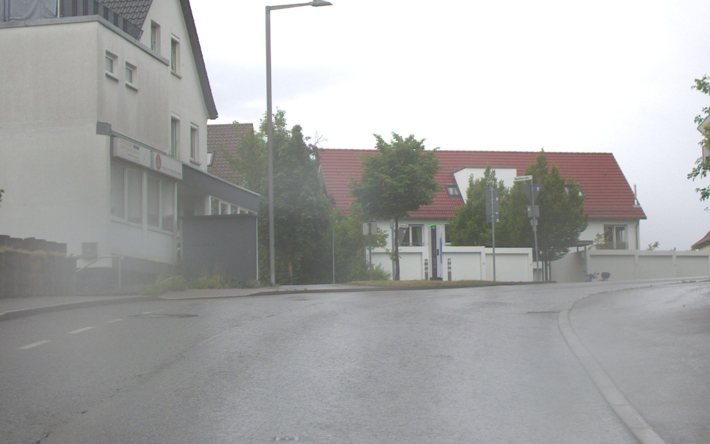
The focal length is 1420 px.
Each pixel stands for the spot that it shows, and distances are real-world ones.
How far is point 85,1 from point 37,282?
14267 millimetres

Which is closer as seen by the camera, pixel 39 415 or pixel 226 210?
pixel 39 415

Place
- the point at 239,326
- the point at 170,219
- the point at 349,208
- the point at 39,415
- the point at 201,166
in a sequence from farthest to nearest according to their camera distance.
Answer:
the point at 349,208 > the point at 201,166 > the point at 170,219 > the point at 239,326 > the point at 39,415

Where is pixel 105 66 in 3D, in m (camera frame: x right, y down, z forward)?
(-6.37, -3.93, 36.17)

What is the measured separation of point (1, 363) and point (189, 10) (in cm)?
3535

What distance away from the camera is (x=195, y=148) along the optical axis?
156ft

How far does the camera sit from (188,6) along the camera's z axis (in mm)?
47347

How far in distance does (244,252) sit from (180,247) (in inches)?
72.4

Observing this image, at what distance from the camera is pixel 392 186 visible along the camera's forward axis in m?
44.3

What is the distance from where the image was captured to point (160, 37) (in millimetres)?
44457

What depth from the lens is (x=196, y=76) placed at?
1885 inches

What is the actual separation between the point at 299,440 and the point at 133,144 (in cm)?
2801

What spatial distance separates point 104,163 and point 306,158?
26.2 meters

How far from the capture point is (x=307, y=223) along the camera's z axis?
61.5 meters

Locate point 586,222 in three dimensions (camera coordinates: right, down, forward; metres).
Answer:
(11.86, 0.01, 72.48)

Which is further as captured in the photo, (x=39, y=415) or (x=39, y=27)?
(x=39, y=27)

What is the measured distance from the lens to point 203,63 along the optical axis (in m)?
48.9

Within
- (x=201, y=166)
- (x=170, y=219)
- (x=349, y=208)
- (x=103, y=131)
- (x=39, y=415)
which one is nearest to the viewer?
(x=39, y=415)

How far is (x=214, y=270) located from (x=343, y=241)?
93.0 ft

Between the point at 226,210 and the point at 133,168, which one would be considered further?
the point at 226,210

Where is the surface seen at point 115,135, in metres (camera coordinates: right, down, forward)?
(-6.08, -2.18, 35.97)

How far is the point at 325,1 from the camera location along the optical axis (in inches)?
1600

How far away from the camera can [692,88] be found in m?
24.3
